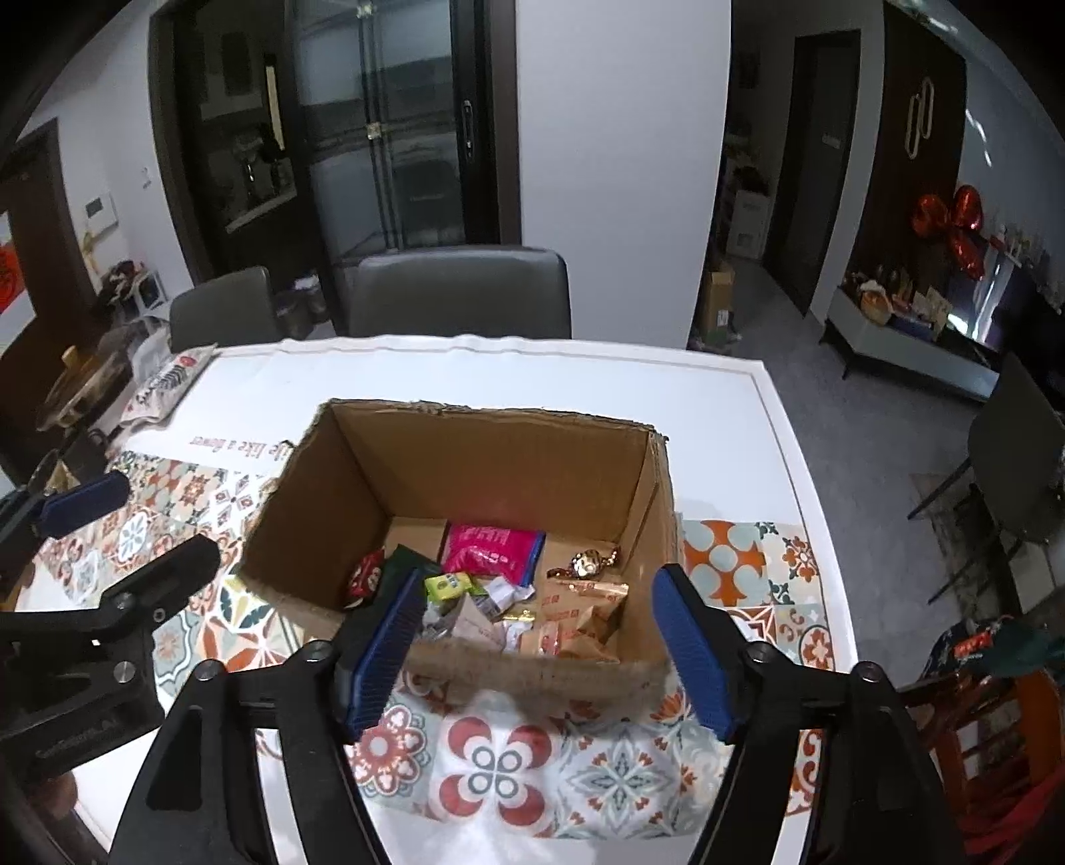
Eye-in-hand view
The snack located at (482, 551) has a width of 1.6 inches.
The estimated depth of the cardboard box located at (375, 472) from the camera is 12.5 inches.
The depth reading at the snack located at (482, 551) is 12.5 inches.
